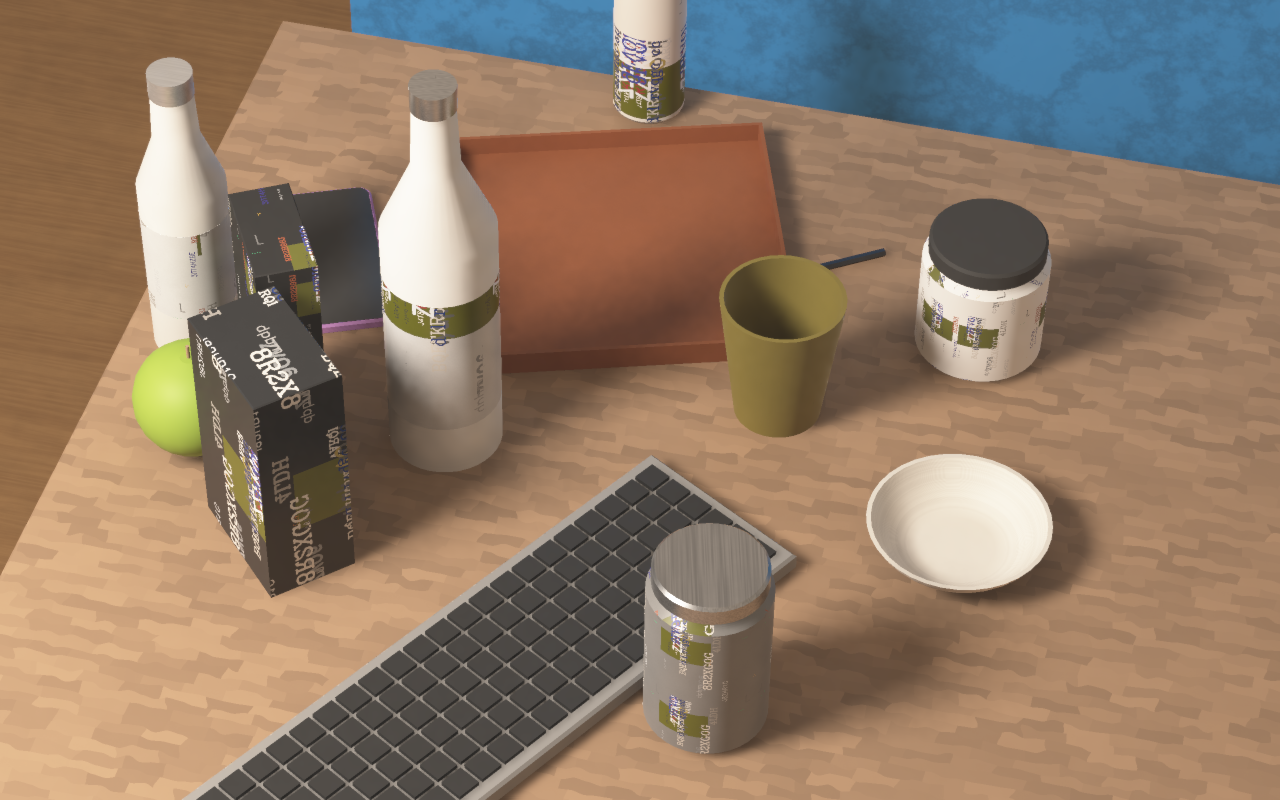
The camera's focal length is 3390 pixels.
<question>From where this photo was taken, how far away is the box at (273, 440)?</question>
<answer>2.07m</answer>
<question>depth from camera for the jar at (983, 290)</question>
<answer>2.26m</answer>
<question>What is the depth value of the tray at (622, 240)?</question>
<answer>2.41m</answer>
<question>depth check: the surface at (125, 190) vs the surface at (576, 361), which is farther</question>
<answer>the surface at (125, 190)</answer>
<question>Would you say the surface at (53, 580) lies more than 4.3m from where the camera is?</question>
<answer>no</answer>
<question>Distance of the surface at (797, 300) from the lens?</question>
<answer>2.27m</answer>
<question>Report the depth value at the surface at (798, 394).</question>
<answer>2.24m</answer>
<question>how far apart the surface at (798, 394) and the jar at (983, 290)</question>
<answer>0.14m</answer>
